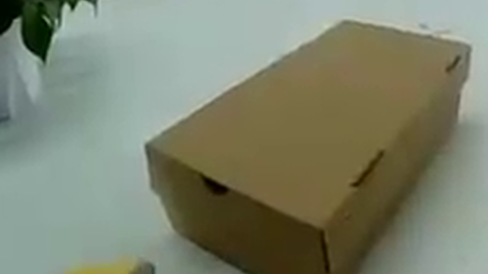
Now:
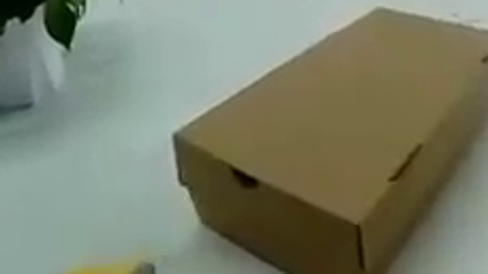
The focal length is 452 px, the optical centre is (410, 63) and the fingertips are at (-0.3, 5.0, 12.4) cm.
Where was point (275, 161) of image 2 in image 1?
[243, 169]
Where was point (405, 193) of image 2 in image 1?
[369, 200]
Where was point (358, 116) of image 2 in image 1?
[323, 125]
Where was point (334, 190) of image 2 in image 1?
[299, 196]
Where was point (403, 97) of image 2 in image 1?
[367, 107]
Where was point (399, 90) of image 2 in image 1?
[363, 100]
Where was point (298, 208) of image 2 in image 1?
[264, 214]
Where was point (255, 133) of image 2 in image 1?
[224, 143]
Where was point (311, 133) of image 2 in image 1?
[277, 142]
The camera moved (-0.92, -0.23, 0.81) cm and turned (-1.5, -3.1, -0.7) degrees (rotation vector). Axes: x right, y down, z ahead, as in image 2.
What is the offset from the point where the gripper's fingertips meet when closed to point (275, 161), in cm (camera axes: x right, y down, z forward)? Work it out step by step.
In image 1: (243, 169)
Lens distortion: too large to triangulate
Estimated depth: about 26.9 cm
Right of the camera: about -8.5 cm
Down from the camera: about 6.1 cm
Offset = (right, down, depth) - fingertips = (-8.5, 6.1, 26.9) - (-0.3, 5.0, 12.4) = (-8.2, 1.1, 14.5) cm
Between the fingers? no
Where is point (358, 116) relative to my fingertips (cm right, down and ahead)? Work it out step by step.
In image 1: (323, 125)
Lens distortion: too large to triangulate
Estimated depth: about 31.8 cm
Right of the camera = (x - centre x) * depth / focal length = (358 - 410) * 31.8 / 452 = -3.7 cm
Down from the camera = (y - centre y) * depth / focal length = (116 - 63) * 31.8 / 452 = 3.7 cm
Offset = (right, down, depth) - fingertips = (-3.7, 3.7, 31.8) - (-0.3, 5.0, 12.4) = (-3.4, -1.3, 19.4) cm
Between the fingers? no
